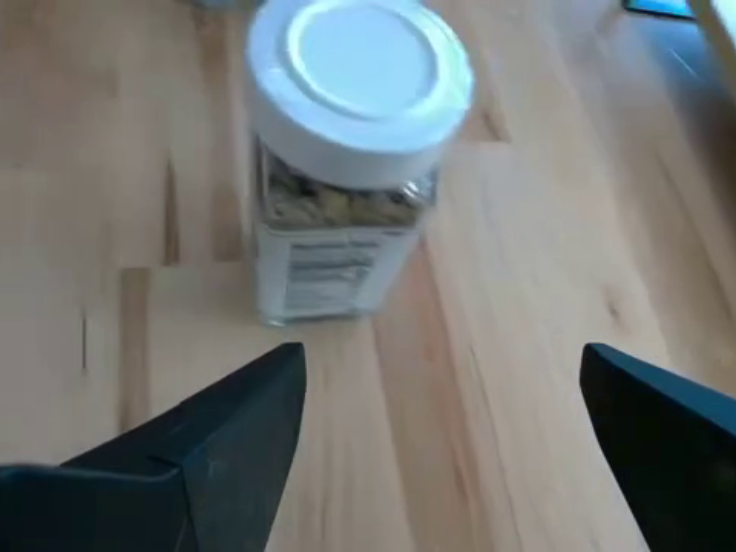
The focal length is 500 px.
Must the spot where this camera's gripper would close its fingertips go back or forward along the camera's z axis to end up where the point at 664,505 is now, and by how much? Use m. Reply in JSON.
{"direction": "back", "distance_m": 0.033}

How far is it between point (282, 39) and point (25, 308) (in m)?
0.13

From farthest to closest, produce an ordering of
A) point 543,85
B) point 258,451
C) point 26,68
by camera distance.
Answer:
point 543,85 > point 26,68 > point 258,451

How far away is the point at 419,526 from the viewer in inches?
6.43

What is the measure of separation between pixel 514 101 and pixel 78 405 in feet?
0.76

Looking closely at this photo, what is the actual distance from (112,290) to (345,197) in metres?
0.11

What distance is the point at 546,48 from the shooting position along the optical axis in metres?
0.28

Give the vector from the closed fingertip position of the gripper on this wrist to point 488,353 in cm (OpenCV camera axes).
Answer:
(3.0, 1.1, 8.5)

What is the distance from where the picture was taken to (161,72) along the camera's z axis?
21.6cm

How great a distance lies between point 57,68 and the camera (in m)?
0.21

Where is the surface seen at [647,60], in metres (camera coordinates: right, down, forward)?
(0.172, -0.132, 0.293)

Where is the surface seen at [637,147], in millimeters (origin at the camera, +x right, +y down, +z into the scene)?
(146, -69, 259)

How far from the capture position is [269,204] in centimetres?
11.3

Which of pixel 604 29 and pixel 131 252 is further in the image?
pixel 604 29

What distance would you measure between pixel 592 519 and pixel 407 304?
4.12 inches

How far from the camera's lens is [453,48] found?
4.01 inches

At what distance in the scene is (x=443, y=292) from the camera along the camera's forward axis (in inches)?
7.90

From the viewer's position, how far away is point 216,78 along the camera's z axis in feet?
0.72

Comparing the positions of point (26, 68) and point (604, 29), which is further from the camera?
point (604, 29)

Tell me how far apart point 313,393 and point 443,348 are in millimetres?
53

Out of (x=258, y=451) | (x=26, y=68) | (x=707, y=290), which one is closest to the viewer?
(x=258, y=451)

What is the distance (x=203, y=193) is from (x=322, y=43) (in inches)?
4.56

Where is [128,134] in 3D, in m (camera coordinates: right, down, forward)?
(-0.094, -0.056, 0.201)

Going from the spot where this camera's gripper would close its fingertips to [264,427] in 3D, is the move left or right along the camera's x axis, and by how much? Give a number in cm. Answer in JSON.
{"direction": "left", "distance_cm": 3.5}

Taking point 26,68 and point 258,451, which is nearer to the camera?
point 258,451

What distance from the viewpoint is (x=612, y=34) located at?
29.6 centimetres

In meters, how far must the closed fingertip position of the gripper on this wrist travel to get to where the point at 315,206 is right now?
0.05
